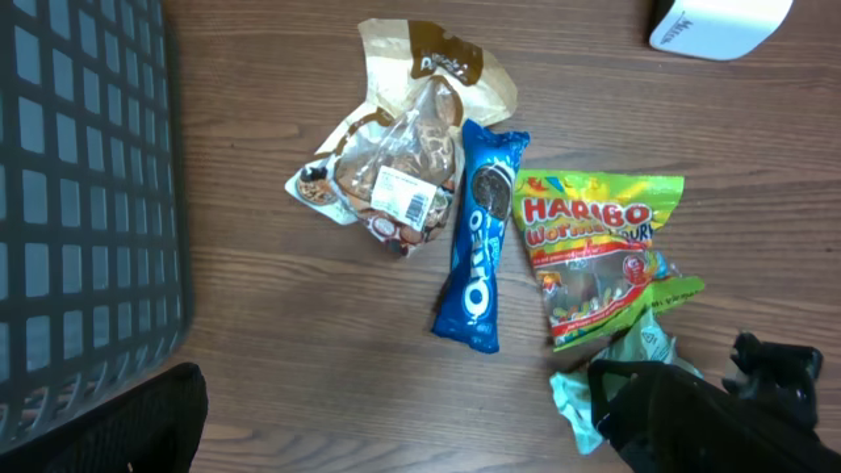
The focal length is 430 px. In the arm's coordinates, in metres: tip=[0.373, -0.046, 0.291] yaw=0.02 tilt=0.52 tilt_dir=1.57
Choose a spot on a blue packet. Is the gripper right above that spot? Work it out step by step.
Blue packet: pixel (465, 321)
Going straight down, the gripper lands at: (418, 296)
Offset right in the image ≈ 0.040 m
Offset up in the image ≈ -0.018 m
Image right, in the arm's axes = (cos(yaw), sin(yaw)) = (cos(0.02), sin(0.02)) = (1.000, 0.020)
Image up, in the arm's axes = (-sin(yaw), cos(yaw)) = (-0.020, 1.000)
Move = offset right × image right + offset up × image up = 0.040 × (1.000, 0.020) + (-0.018) × (-0.020, 1.000) = (0.040, -0.017) m
Goal = tip + move = (0.373, -0.046) + (0.040, -0.017) = (0.413, -0.063) m
Distance to move = √(0.040² + (-0.017)²) = 0.043 m
Lined up (within 0.02 m)? 0.043 ≥ 0.02, so no
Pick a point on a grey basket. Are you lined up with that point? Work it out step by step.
Grey basket: pixel (95, 276)
Going straight down, the gripper lands at: (418, 296)
Offset right in the image ≈ -0.192 m
Offset up in the image ≈ 0.020 m
Image right, in the arm's axes = (cos(yaw), sin(yaw)) = (cos(0.02), sin(0.02)) = (1.000, 0.020)
Image up, in the arm's axes = (-sin(yaw), cos(yaw)) = (-0.020, 1.000)
Move = offset right × image right + offset up × image up = -0.192 × (1.000, 0.020) + 0.020 × (-0.020, 1.000) = (-0.192, 0.016) m
Goal = tip + move = (0.373, -0.046) + (-0.192, 0.016) = (0.181, -0.030) m
Distance to move = √((-0.192)² + 0.016²) = 0.193 m
Lined up (within 0.02 m)? 0.193 ≥ 0.02, so no
